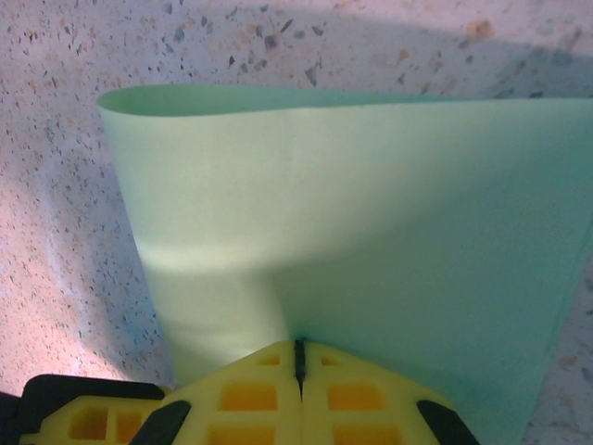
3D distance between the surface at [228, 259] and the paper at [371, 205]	4.3 cm
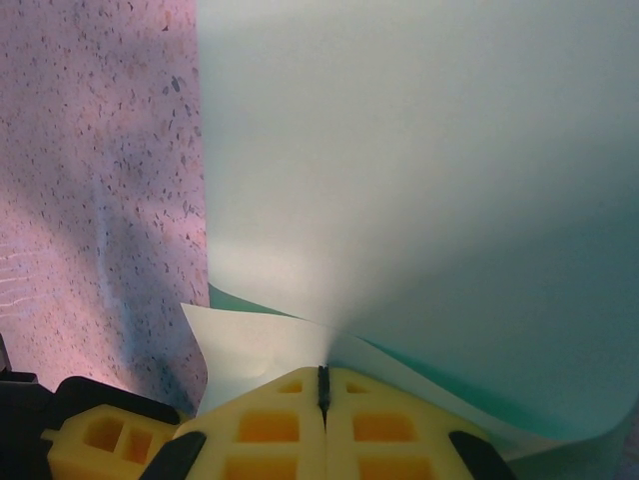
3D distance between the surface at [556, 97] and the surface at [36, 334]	33.4 cm
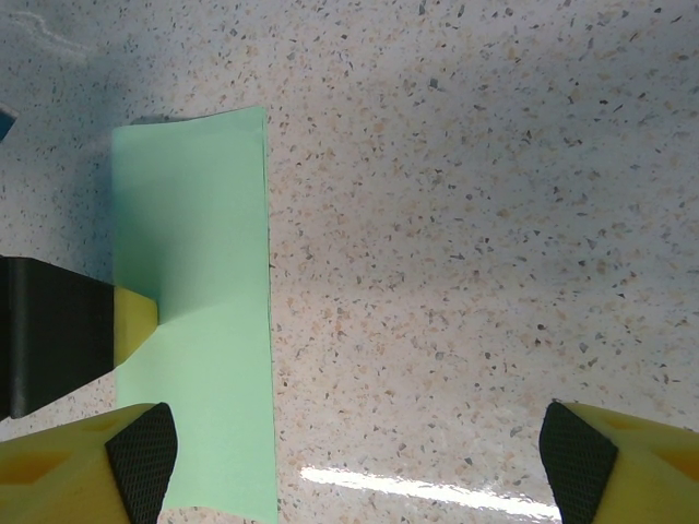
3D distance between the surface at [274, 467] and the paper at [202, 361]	6.4 cm
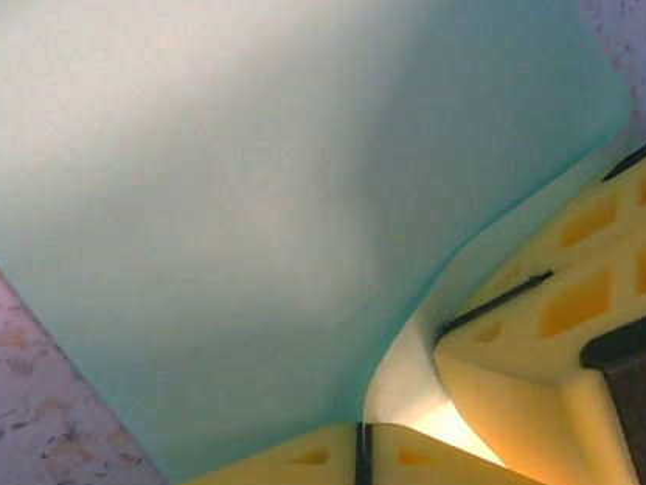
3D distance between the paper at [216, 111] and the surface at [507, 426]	5.9 cm
